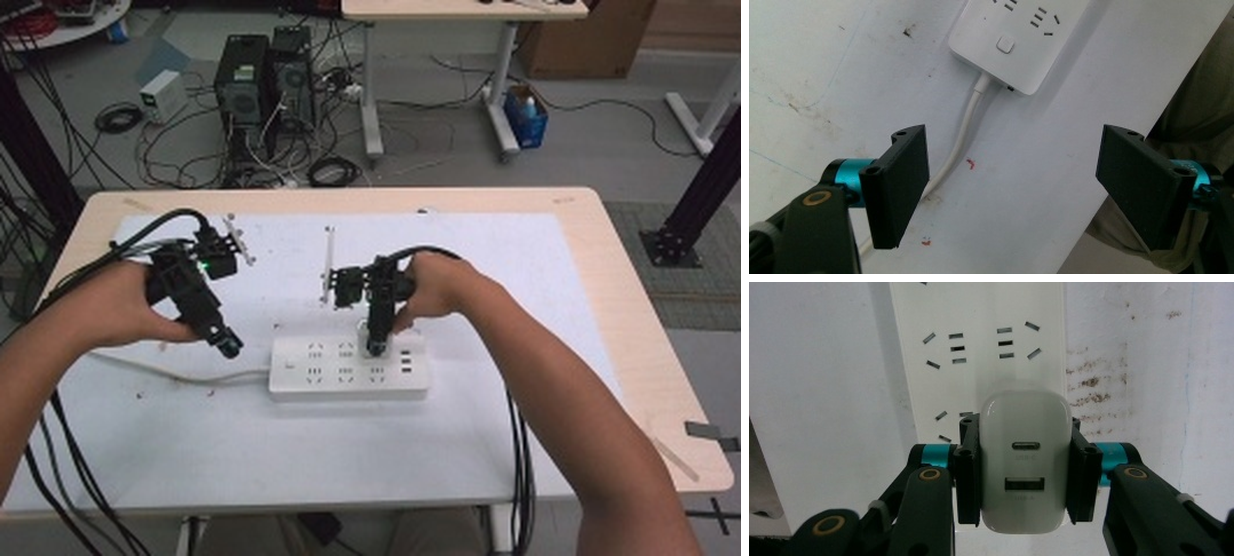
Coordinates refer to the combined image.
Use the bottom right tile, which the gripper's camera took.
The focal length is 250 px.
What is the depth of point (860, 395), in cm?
16.9
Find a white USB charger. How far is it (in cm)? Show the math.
Location: (1023, 460)
Endpoints: (982, 462), (1067, 462)
Span in pixels = 1067 − 982 = 85 px
True span ≈ 3.0 cm
Depth = focal length × true span / span in pixels = 250 × 3.0 / 85 = 8.8 cm
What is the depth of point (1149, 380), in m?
0.16
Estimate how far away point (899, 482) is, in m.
0.07
